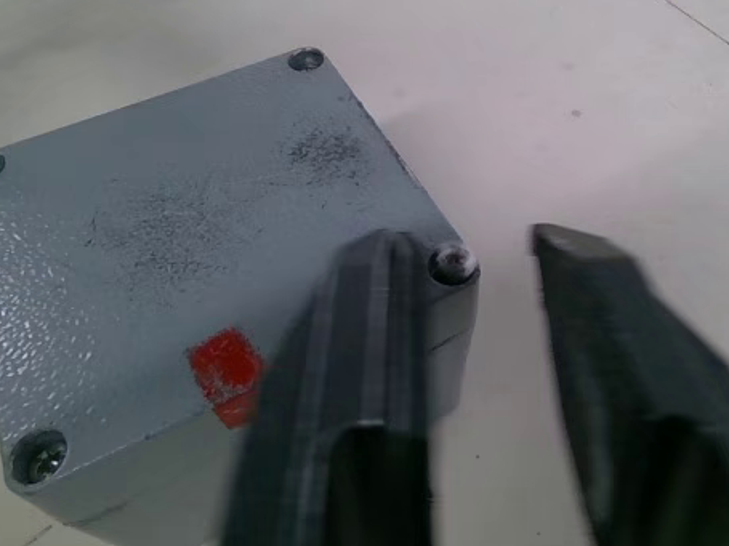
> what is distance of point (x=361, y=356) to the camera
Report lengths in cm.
6.8 cm
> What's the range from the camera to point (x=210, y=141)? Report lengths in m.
0.129 m
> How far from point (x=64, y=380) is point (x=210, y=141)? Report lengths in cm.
5.4 cm
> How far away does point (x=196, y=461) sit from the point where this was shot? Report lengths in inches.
4.1 in
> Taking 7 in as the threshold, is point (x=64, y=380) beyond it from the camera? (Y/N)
N
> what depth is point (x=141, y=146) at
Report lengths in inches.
5.1 in
